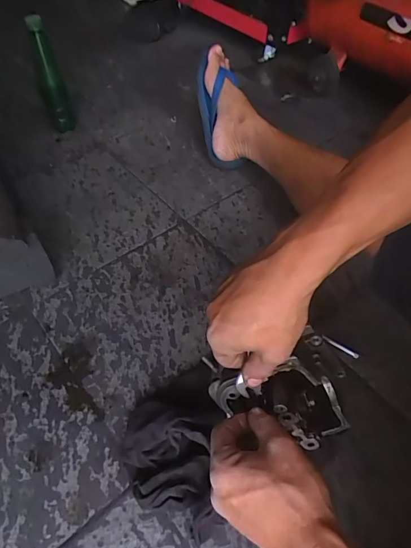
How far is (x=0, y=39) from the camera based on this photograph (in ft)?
3.537

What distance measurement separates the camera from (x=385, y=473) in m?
0.464

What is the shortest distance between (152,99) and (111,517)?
938mm

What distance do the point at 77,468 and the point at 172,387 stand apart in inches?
5.63

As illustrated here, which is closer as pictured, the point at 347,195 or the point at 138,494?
the point at 347,195

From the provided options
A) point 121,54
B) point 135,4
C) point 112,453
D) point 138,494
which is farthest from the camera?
point 135,4

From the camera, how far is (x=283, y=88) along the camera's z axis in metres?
1.035

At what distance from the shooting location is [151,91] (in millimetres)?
1026

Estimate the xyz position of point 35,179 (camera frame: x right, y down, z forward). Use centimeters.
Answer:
(-33.9, -18.9, 77.2)

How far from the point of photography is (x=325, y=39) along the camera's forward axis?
90.4 cm

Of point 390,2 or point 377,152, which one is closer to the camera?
point 377,152

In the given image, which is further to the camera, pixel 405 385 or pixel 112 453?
pixel 405 385

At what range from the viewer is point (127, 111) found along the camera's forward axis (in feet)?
3.084

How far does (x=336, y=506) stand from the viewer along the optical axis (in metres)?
0.438

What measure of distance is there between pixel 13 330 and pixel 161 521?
1.077ft

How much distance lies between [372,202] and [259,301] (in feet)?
0.347

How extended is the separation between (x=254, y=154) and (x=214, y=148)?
0.287 ft

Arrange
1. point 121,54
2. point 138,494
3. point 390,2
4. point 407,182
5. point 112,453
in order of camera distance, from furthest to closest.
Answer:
point 121,54
point 390,2
point 112,453
point 138,494
point 407,182

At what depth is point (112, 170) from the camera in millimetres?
792

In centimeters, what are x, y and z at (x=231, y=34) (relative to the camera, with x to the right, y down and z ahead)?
(7.6, -71.2, 114.6)

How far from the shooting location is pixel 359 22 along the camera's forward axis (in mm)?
806

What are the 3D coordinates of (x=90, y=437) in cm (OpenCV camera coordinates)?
(-14.1, 20.1, 47.3)

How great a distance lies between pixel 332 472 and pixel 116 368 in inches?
11.93
